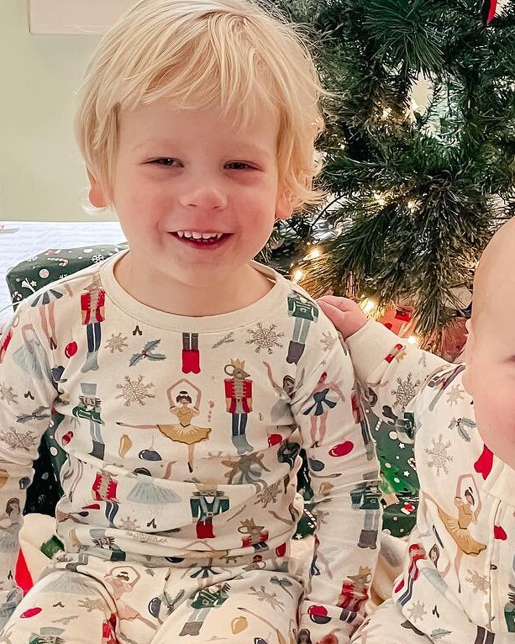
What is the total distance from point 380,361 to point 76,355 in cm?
29

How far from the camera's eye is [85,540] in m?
1.05

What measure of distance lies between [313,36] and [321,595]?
718 millimetres

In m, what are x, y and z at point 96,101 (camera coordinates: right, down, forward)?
(-0.14, -0.19, 0.96)

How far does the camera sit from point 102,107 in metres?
0.95

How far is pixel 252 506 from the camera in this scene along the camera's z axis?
40.3 inches

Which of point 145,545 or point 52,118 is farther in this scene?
point 52,118

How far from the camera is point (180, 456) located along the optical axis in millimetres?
996

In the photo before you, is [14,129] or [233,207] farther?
[14,129]

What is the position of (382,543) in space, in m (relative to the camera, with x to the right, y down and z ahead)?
(0.15, 0.26, 1.24)

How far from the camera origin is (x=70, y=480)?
106cm

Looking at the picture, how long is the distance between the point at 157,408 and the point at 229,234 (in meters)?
0.18

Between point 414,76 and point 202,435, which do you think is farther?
point 414,76

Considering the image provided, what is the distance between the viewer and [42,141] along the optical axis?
2.32 m

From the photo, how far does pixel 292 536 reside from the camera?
42.5 inches

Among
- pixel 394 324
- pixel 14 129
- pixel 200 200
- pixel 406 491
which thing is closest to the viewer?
pixel 200 200

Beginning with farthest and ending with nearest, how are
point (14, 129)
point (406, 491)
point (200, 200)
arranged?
point (14, 129), point (406, 491), point (200, 200)

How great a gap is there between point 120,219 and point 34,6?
1.43 m

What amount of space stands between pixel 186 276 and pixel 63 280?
0.17 meters

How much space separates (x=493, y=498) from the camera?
863mm

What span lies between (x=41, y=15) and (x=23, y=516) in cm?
143

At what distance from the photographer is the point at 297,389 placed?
1.01 meters

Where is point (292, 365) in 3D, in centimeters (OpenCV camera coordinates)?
(3, 4, 101)
